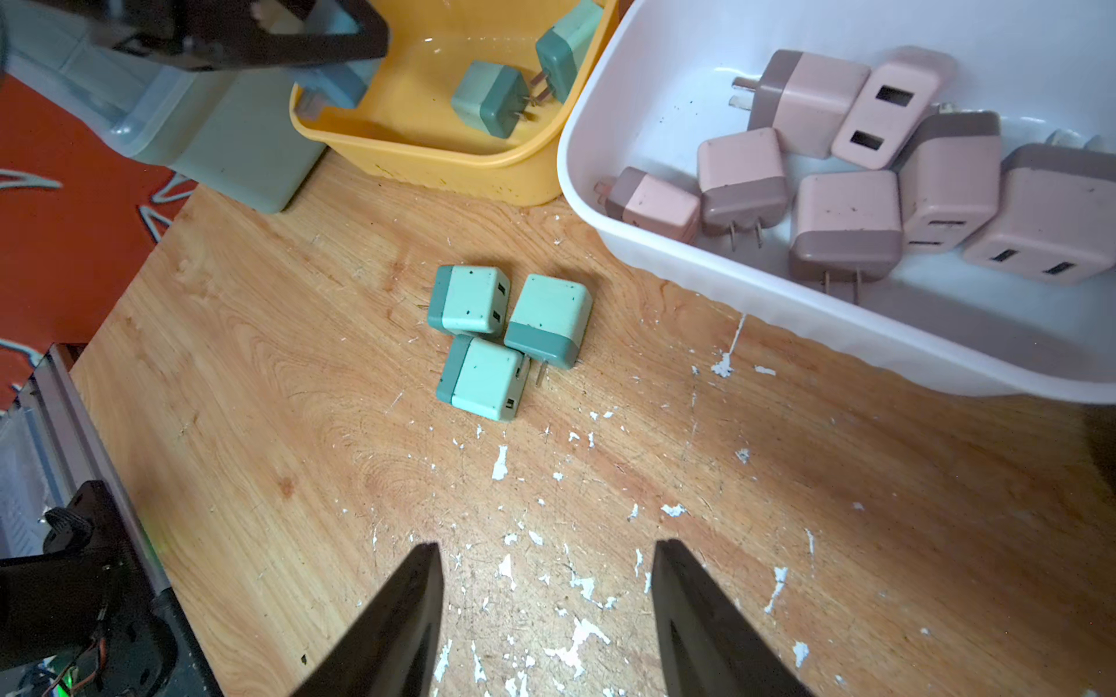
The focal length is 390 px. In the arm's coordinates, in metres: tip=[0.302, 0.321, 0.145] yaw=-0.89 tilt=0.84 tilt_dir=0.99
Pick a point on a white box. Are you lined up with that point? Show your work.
White box: pixel (970, 330)
Spot straight below the gripper: (624, 518)
Gap right in the image ≈ 0.166 m
Gap up in the image ≈ 0.081 m
Image right, in the arm's axes = (cos(yaw), sin(yaw)) = (cos(-0.89), sin(-0.89)) = (0.629, -0.777)
Image up, in the arm's axes = (-sin(yaw), cos(yaw)) = (0.777, 0.629)
Move = gap right × image right + gap up × image up = 0.166 × (0.629, -0.777) + 0.081 × (0.777, 0.629) = (0.167, -0.078) m
New position = tip + move = (0.302, 0.321) + (0.167, -0.078) = (0.469, 0.243) m
Distance to move = √(0.167² + (-0.078)²) = 0.184 m
Lined up (within 0.02 m)? 0.184 ≥ 0.02, so no
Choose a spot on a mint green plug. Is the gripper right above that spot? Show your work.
Mint green plug: pixel (482, 381)
Spot straight below the gripper: (624, 518)
Gap right in the image ≈ -0.075 m
Gap up in the image ≈ 0.070 m
Image right, in the arm's axes = (cos(yaw), sin(yaw)) = (cos(-0.89), sin(-0.89)) = (0.629, -0.777)
Image up, in the arm's axes = (-sin(yaw), cos(yaw)) = (0.777, 0.629)
Move = gap right × image right + gap up × image up = -0.075 × (0.629, -0.777) + 0.070 × (0.777, 0.629) = (0.007, 0.102) m
New position = tip + move = (0.302, 0.321) + (0.007, 0.102) = (0.309, 0.423) m
Distance to move = √(0.007² + 0.102²) = 0.102 m
Lined up (within 0.02 m)? 0.102 ≥ 0.02, so no
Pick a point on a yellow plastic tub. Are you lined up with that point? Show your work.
Yellow plastic tub: pixel (447, 25)
Spot straight below the gripper: (624, 518)
Gap right in the image ≈ -0.130 m
Gap up in the image ≈ 0.374 m
Image right, in the arm's axes = (cos(yaw), sin(yaw)) = (cos(-0.89), sin(-0.89)) = (0.629, -0.777)
Image up, in the arm's axes = (-sin(yaw), cos(yaw)) = (0.777, 0.629)
Move = gap right × image right + gap up × image up = -0.130 × (0.629, -0.777) + 0.374 × (0.777, 0.629) = (0.209, 0.336) m
New position = tip + move = (0.302, 0.321) + (0.209, 0.336) = (0.511, 0.657) m
Distance to move = √(0.209² + 0.336²) = 0.396 m
Lined up (within 0.02 m)? 0.396 ≥ 0.02, so no
